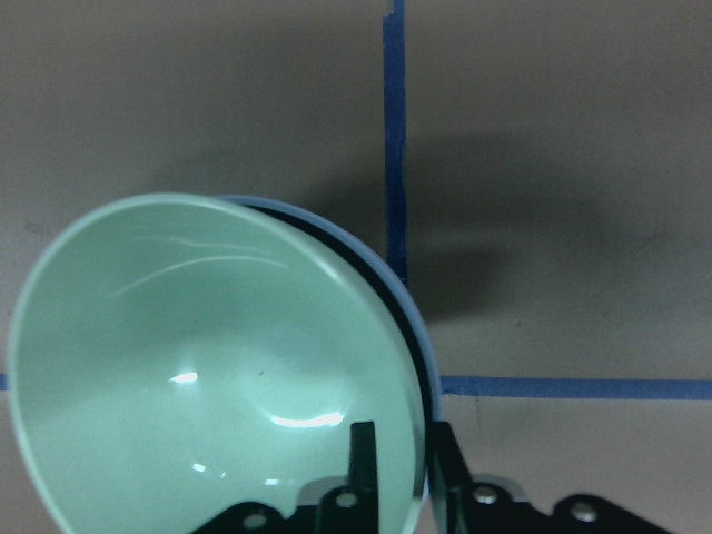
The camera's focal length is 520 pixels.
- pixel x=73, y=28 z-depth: 243 mm
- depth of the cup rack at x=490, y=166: can't see any cup rack
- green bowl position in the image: x=199, y=367
